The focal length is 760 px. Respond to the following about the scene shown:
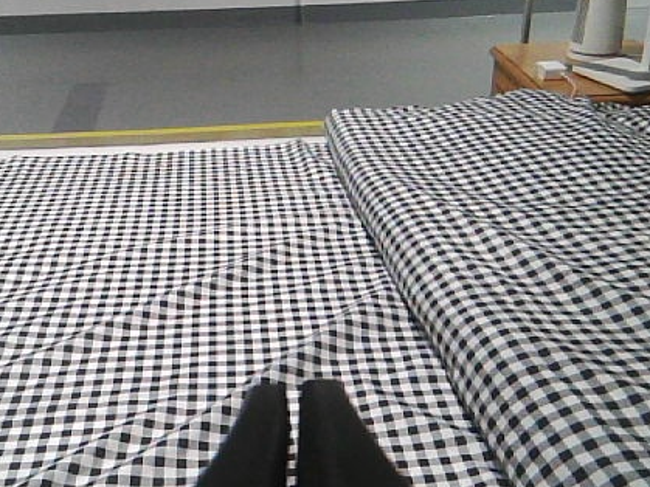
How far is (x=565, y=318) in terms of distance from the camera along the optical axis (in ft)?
2.658

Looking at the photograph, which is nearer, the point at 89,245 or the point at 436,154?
the point at 89,245

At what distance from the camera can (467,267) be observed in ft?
2.989

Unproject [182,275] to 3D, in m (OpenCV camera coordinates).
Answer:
(-0.197, 0.044, 1.052)

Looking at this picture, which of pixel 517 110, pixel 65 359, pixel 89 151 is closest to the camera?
pixel 65 359

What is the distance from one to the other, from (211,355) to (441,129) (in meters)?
0.645

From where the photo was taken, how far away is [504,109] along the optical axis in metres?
1.397

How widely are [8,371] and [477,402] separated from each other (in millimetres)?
521

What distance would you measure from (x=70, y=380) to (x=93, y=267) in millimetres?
259

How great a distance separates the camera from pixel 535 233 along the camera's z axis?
0.991 m

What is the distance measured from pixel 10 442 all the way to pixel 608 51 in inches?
68.16

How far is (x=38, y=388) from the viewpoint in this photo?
0.837 m

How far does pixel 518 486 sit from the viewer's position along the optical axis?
0.674m

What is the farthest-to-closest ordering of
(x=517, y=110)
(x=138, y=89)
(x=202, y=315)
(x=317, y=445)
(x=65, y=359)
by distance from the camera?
(x=138, y=89) → (x=517, y=110) → (x=202, y=315) → (x=65, y=359) → (x=317, y=445)

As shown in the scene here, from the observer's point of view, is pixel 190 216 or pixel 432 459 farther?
pixel 190 216

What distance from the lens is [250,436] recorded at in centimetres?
9.7

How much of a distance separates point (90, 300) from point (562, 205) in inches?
25.24

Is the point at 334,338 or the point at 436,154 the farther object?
the point at 436,154

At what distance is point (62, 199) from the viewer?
4.227ft

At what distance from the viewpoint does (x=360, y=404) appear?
81.1cm

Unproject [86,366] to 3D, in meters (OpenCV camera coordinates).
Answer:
(-0.274, 0.142, 0.872)

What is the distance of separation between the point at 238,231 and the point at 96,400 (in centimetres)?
41.2

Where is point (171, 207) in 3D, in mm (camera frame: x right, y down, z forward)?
(-253, -60, 1254)
